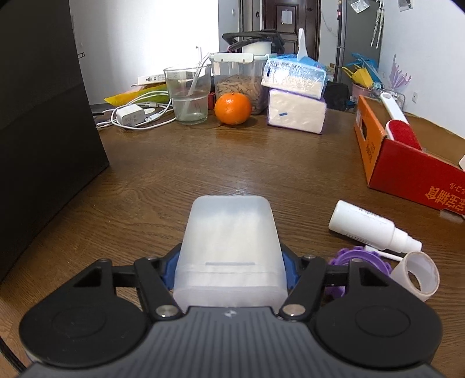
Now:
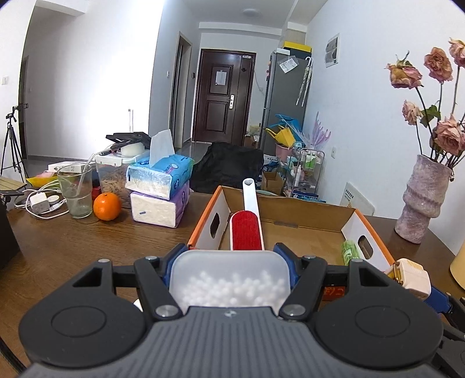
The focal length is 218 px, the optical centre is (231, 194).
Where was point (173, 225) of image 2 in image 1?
[319, 131]
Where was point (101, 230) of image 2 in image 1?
[230, 133]
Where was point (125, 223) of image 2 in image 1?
[258, 127]
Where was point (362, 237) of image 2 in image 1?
out of view
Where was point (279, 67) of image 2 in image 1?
[350, 7]
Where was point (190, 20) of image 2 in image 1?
out of view
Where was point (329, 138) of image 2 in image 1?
[409, 82]
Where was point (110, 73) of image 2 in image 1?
[171, 14]
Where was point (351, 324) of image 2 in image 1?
on the gripper
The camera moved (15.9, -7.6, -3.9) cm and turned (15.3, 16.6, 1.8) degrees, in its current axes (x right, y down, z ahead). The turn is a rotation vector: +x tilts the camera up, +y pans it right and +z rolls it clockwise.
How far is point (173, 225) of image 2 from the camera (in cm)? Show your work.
In image 1: (319, 131)
Lens distortion: too large to triangulate
Estimated depth ≈ 42.6 cm
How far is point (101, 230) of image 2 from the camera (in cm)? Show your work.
In image 1: (230, 133)
Lens distortion: too large to triangulate
Estimated depth ≈ 38.0 cm
